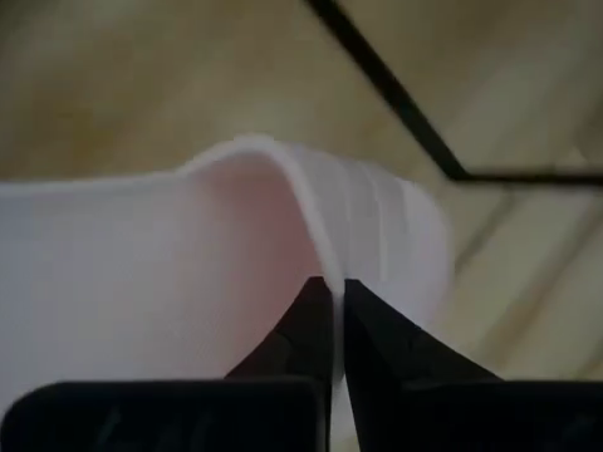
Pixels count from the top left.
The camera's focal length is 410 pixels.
In the actual world, the point at (358, 43) is how far from the point at (64, 201)? Answer in a sentence.
Answer:
Measured point to point, the point at (358, 43) and the point at (64, 201) are 148 millimetres apart.
In the actual world, the point at (465, 231) is how far from the point at (476, 305)? Answer in a sentence.
Answer:
Measured point to point, the point at (465, 231) and the point at (476, 305) are 48 millimetres apart.
In the actual world, the point at (214, 62) is how far from the point at (466, 178)? Answer in a sentence.
Answer:
Measured point to point, the point at (214, 62) and the point at (466, 178) are 148 millimetres apart.
Determine whether the point at (64, 201) is located at a distance greater than 370 millimetres from the camera. Return a boolean.
Answer:
False
How far back from the lens is the point at (465, 231)? Answer in a sentence.
Answer:
The estimated depth of the point at (465, 231) from the camera is 234 millimetres.
